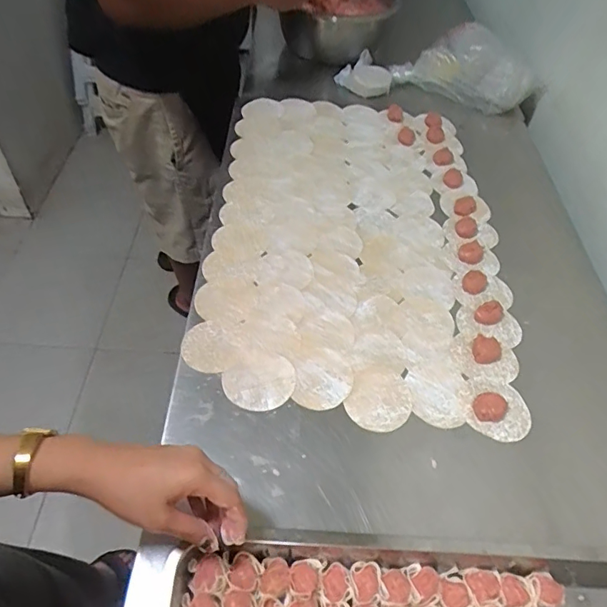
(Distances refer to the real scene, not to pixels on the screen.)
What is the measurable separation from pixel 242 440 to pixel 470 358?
0.309m

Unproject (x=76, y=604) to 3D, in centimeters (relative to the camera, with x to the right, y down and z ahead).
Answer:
(-41.4, 54.8, 89.5)

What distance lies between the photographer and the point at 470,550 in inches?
17.86

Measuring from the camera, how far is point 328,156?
34.47 inches

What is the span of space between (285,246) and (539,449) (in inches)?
16.87

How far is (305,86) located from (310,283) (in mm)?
587

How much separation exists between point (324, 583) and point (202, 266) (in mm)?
434

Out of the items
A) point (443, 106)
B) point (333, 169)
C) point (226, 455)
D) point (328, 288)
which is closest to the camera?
point (226, 455)

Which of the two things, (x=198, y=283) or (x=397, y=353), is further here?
(x=198, y=283)

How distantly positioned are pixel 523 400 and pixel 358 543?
0.941 ft

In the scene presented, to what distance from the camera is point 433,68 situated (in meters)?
1.025

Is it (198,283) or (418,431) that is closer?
(418,431)

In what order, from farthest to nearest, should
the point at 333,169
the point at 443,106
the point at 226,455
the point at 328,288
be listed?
the point at 443,106, the point at 333,169, the point at 328,288, the point at 226,455

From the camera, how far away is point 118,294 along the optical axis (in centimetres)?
167.0

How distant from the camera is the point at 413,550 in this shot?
45.7 centimetres

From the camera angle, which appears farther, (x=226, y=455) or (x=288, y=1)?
(x=288, y=1)

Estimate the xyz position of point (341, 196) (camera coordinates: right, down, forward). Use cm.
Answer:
(6.3, -17.8, 81.3)

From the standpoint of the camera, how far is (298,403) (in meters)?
0.581

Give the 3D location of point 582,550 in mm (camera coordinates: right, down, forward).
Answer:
(271, 239, 477)

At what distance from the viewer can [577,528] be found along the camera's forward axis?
19.54 inches

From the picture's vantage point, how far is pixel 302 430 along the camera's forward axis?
560 mm

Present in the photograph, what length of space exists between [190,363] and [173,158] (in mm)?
602

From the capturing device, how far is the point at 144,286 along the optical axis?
1.694 meters
